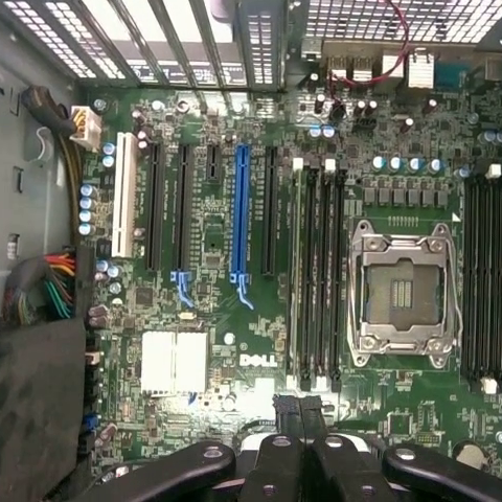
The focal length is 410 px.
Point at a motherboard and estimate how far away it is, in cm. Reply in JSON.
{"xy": [301, 241], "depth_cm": 29.4}
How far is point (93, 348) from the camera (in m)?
0.288
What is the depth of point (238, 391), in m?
0.292
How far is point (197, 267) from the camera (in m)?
0.295
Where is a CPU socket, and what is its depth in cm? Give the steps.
Location: (403, 313)
Endpoints: (404, 353), (405, 235)
Size in the image = √((405 − 404)² + (353 − 235)²) = 118 px
Actual size ≈ 8.3 cm
Distance = focal length × actual size / size in the image = 410 × 8.3 / 118 = 28.8 cm
